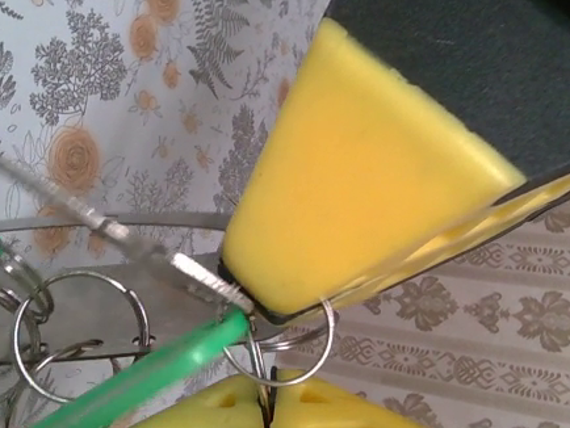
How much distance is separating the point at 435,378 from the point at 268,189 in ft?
1.915

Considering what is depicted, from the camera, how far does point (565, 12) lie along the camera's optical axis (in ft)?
0.294

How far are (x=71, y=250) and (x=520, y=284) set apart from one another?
1.682 feet

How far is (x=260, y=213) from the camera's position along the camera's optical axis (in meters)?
0.074

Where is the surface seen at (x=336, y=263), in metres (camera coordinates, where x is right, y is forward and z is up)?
(0.007, 0.072, -0.007)

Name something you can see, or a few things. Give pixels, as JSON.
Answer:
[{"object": "bare metal key blade", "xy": [78, 215]}, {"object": "green key", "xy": [84, 408]}]

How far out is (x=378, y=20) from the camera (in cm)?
7.3

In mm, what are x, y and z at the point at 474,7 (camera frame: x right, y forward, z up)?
(29, 78, 31)

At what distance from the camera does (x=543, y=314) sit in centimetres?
59.2

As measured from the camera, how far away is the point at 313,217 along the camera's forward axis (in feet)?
0.237

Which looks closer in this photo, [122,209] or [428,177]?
[428,177]

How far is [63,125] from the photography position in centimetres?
29.1

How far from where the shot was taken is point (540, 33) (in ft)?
0.256

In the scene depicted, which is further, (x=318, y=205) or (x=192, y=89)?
(x=192, y=89)

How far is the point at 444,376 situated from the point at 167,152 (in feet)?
1.354

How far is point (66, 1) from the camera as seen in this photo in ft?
0.933

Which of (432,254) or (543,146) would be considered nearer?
(543,146)
